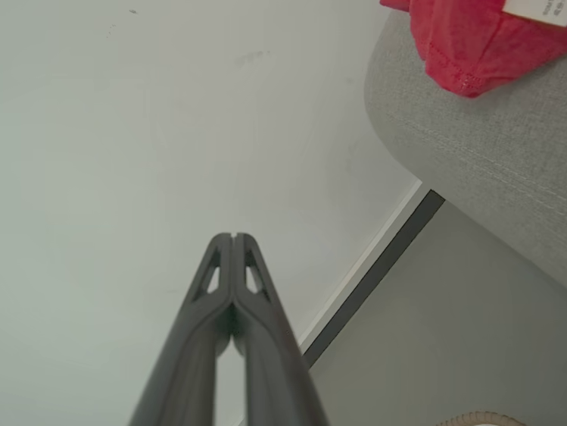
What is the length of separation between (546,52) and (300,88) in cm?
39.0

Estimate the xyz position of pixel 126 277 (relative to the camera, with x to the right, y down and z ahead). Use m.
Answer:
(-0.289, 0.114, 0.638)

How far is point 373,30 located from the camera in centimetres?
55.0

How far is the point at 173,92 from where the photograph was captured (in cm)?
52.2

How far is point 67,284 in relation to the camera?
0.618 m

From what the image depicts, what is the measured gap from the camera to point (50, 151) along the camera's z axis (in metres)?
0.516

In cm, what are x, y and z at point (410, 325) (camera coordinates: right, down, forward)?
(21.7, 19.6, 68.0)

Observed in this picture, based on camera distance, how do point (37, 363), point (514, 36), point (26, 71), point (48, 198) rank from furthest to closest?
point (37, 363)
point (48, 198)
point (26, 71)
point (514, 36)

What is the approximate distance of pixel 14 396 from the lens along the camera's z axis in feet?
2.326

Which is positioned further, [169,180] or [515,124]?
[169,180]

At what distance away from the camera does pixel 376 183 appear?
669mm

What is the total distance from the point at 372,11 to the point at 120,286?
23.64 inches

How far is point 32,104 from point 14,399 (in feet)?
2.126

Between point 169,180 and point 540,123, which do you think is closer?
point 540,123

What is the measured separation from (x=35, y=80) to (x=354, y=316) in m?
0.716

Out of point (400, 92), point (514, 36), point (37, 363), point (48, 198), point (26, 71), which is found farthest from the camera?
point (37, 363)

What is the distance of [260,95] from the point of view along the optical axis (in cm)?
55.3

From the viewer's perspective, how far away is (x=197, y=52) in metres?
0.507

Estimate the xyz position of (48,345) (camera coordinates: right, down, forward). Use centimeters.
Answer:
(-46.6, 26.0, 66.8)

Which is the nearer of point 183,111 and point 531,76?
point 531,76

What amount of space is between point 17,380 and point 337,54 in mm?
867

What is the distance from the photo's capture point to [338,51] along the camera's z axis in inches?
21.77

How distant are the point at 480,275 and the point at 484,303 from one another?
45 mm
